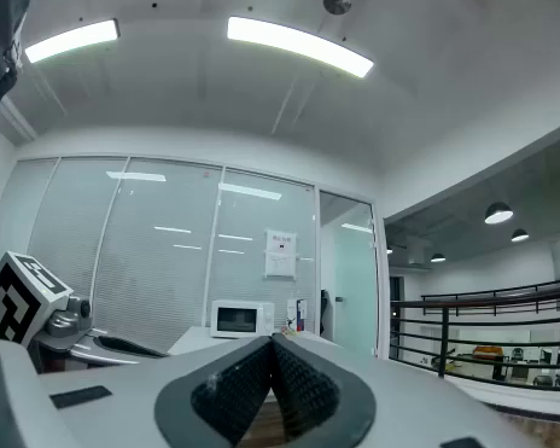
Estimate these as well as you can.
Q: From where this photo was taken, how far away is the spot at (x=255, y=143)? Tell me briefly.
A: Approximately 216 cm.
Q: From where this photo was taken, how far away is the spot at (x=248, y=88)? Tell me briefly.
A: Approximately 213 cm.
Q: From where this photo was taken, how far away is the spot at (x=424, y=237)? Tell me briefly.
A: Approximately 456 cm.
Q: From where this photo was taken, how far away is the spot at (x=139, y=227)? Tell me briefly.
A: Approximately 147 cm.
Q: From where this photo was taken, how far away is the spot at (x=442, y=211)? Tell me briefly.
A: Approximately 366 cm.
Q: From where this photo was taken, how far away is the spot at (x=356, y=344)? Tell me briefly.
A: Approximately 200 cm.
Q: Tell me the distance from the viewpoint to the spot at (x=331, y=139). Tell me briefly.
A: Maybe 257 cm.
Q: Based on this photo, what's the distance between the spot at (x=424, y=237) and the spot at (x=442, y=211)? Tell me briefly.
A: Approximately 115 cm.
